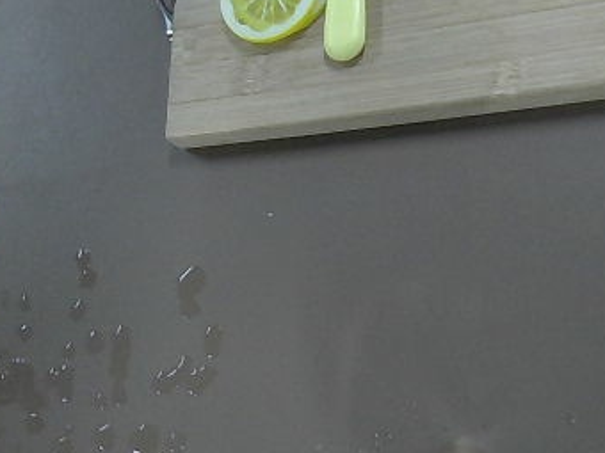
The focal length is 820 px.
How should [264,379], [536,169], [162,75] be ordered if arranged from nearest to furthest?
[536,169] → [264,379] → [162,75]

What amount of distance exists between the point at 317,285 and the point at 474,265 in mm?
81

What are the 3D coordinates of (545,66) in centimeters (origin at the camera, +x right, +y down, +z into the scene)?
(11.3, -7.5, 38.3)

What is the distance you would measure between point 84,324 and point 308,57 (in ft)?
0.636

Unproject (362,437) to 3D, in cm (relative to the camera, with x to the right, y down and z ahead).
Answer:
(2.9, 10.2, 38.9)

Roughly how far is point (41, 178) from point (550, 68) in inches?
11.92

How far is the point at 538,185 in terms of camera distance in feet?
1.266

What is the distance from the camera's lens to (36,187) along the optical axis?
50.7cm

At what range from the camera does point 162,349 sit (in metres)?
0.445

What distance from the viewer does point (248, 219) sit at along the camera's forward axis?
0.444 metres

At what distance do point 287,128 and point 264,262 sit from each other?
0.231ft

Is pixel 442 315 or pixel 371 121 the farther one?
pixel 371 121

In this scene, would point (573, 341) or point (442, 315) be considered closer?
point (573, 341)

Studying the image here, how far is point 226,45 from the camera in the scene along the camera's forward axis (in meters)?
0.455

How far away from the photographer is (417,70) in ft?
1.338

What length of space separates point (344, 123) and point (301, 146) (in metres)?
0.031

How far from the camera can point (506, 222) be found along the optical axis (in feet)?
1.271

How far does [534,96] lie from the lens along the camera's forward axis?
38.5 cm

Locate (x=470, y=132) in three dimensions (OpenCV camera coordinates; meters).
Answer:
(0.083, -0.047, 0.406)

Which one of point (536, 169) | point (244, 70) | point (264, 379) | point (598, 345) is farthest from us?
point (244, 70)

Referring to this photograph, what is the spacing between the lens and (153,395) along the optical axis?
1.443 ft

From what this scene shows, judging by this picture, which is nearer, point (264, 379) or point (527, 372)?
point (527, 372)

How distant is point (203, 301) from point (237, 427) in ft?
0.231
